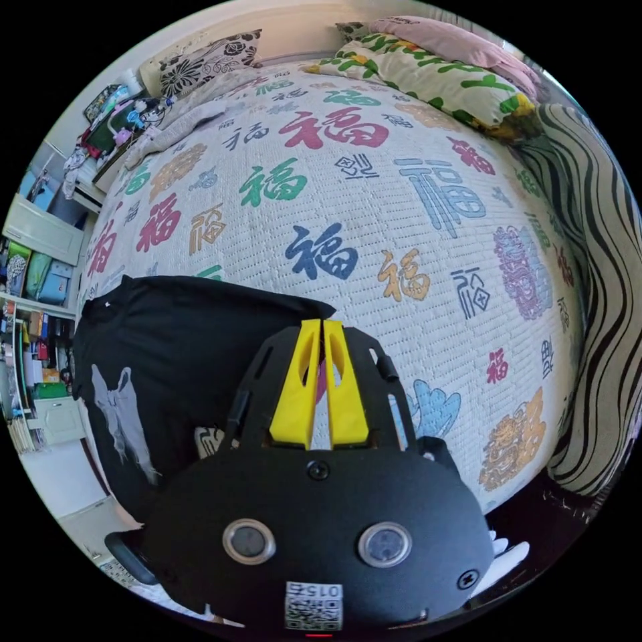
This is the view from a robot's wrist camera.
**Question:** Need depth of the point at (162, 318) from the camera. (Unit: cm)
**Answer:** 21 centimeters, roughly.

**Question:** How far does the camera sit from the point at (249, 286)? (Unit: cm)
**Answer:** About 21 centimeters.

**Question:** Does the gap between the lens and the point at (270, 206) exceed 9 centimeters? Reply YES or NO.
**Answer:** YES.

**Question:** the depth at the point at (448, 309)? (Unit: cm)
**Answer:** 19 centimeters or so.

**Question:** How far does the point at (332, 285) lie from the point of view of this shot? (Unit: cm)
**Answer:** 20 centimeters or so.

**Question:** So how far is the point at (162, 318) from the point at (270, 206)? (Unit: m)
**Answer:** It comes to 0.22 meters.

